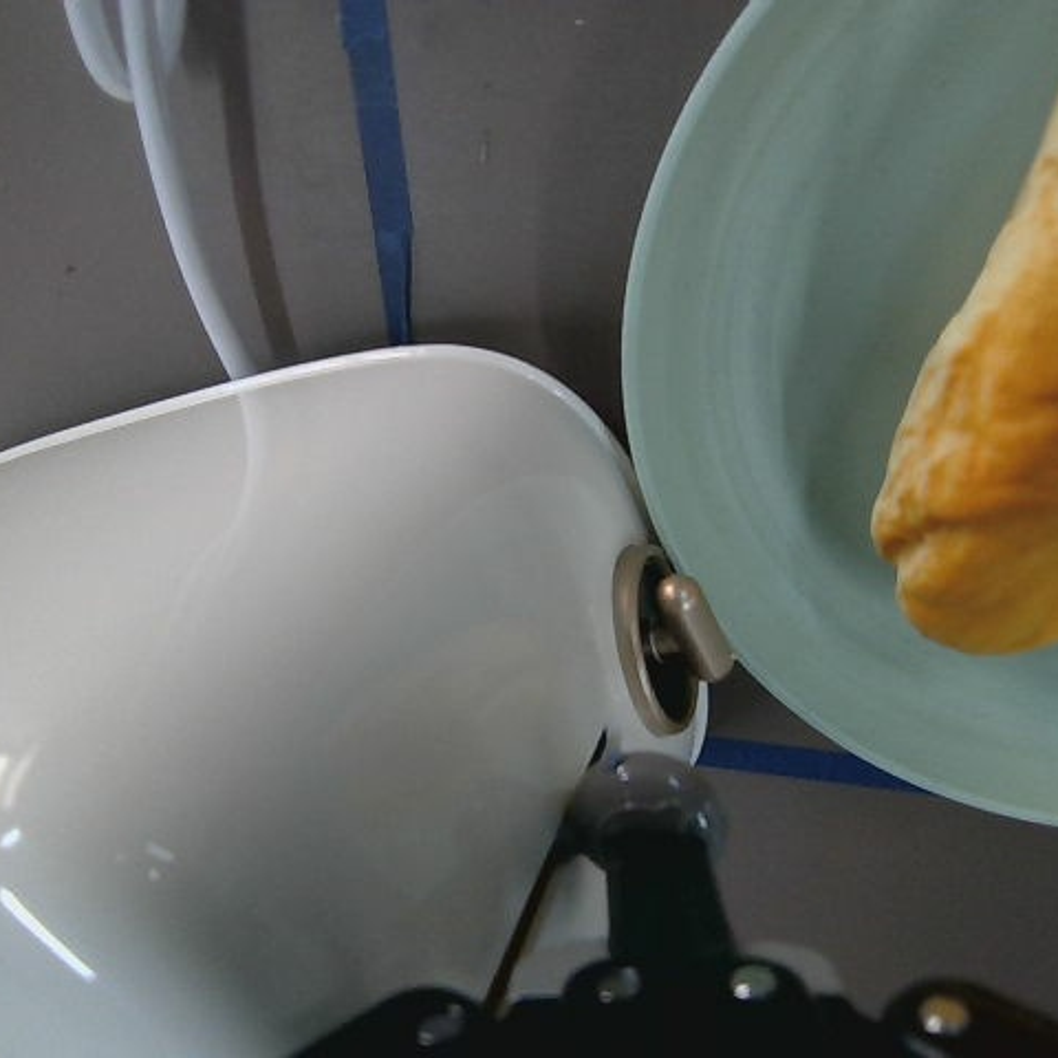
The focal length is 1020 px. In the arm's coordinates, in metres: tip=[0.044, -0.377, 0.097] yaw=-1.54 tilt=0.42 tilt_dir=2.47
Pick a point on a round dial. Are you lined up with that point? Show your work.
Round dial: pixel (666, 642)
Where the gripper would land: (730, 659)
Error right in the picture ~ -0.011 m
Error up in the picture ~ 0.015 m
Picture right, in the arm's axes = (cos(yaw), sin(yaw)) = (cos(-1.54), sin(-1.54)) = (0.031, -1.000)
Picture up, in the arm's axes = (-sin(yaw), cos(yaw)) = (1.000, 0.031)
Move = error right * picture right + error up * picture up = -0.011 * (0.031, -1.000) + 0.015 * (1.000, 0.031) = (0.015, 0.011) m
Goal = tip + move = (0.044, -0.377) + (0.015, 0.011) = (0.059, -0.366) m
Length of the move = sqrt(0.015**2 + 0.011**2) = 0.019 m
Lined up (within 0.02 m)? 0.019 < 0.02, so yes
